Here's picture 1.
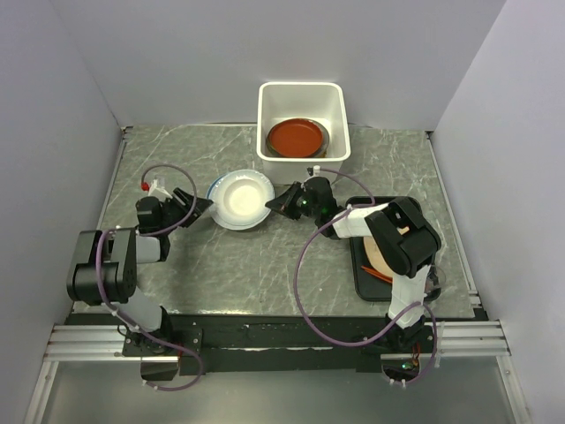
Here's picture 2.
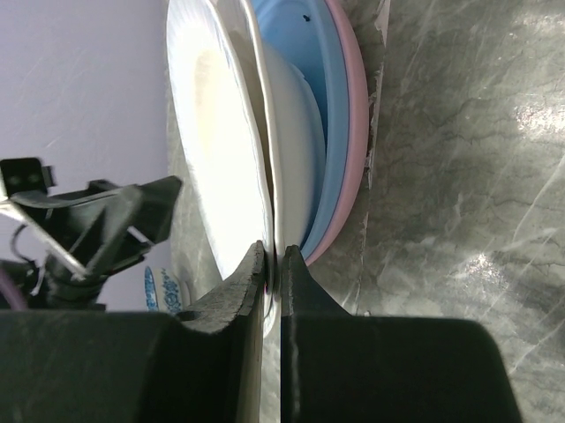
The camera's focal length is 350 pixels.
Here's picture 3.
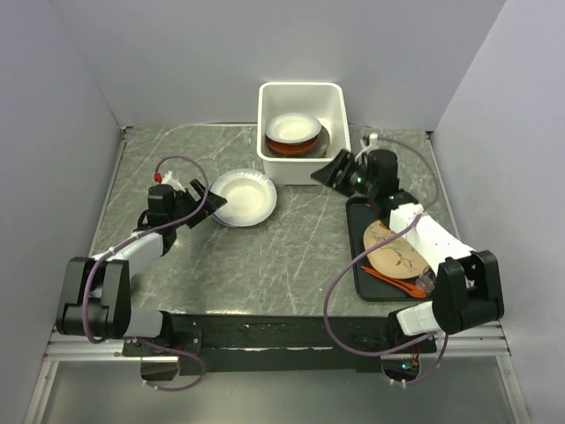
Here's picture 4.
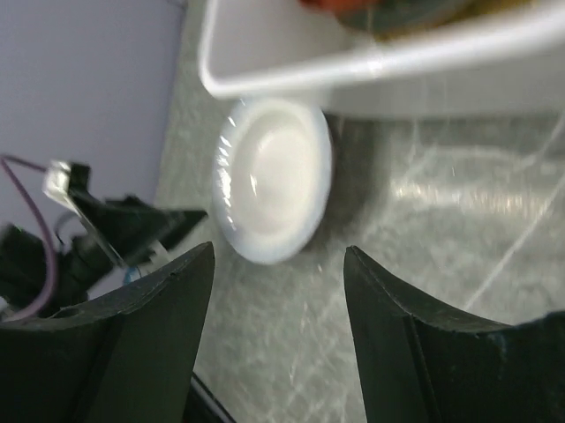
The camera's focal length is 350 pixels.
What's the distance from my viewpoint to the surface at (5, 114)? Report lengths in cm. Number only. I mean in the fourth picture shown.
61.1
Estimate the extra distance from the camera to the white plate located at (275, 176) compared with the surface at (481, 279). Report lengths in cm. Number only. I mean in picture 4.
16.4
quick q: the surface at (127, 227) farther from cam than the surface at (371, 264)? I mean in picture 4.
Yes
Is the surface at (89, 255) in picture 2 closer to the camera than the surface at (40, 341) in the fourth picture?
No
